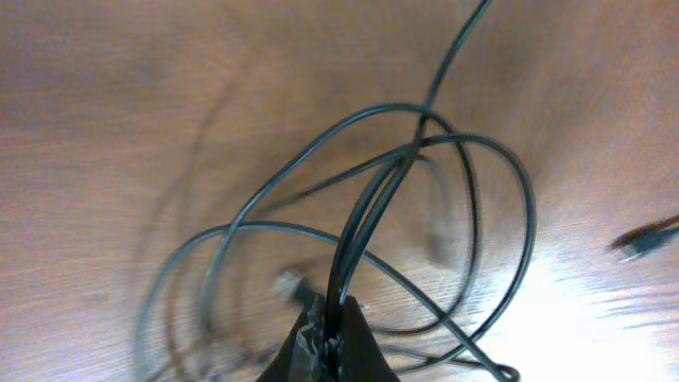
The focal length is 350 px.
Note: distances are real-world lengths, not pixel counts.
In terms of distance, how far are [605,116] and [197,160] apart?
26.1cm

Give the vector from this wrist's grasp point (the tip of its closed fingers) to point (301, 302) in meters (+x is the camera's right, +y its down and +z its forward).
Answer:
(-0.022, 0.033, 0.112)

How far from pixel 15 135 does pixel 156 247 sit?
95 millimetres

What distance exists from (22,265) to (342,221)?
0.178 meters

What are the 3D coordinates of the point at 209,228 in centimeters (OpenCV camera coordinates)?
(-7.6, 2.1, 19.9)

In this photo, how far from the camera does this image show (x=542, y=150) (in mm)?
222

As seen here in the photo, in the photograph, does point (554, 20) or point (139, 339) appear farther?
point (554, 20)

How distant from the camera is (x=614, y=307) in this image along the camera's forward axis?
0.233 m

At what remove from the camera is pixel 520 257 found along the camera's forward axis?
0.733 feet

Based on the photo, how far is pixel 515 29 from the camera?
217mm

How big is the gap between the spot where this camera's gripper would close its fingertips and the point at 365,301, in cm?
12.2

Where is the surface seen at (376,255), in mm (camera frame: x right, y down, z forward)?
(22, 39, 211)

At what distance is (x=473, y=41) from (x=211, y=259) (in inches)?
8.15

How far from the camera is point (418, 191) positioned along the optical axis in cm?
21.3

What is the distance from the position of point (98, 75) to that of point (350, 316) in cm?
19.8

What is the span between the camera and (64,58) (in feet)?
0.611

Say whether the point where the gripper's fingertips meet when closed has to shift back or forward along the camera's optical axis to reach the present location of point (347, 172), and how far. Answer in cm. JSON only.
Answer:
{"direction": "forward", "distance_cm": 11.2}

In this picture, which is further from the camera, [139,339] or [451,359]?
[451,359]

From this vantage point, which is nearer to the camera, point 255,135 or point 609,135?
point 255,135

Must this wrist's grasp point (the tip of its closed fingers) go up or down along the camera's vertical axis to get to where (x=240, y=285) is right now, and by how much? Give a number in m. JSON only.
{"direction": "down", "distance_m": 0.022}

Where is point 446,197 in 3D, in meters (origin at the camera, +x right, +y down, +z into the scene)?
(0.066, 0.004, 0.216)

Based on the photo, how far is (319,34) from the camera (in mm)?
202

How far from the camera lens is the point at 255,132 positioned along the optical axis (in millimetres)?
200

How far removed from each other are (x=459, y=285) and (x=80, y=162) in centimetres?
23.5

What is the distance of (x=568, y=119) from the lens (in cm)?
22.4
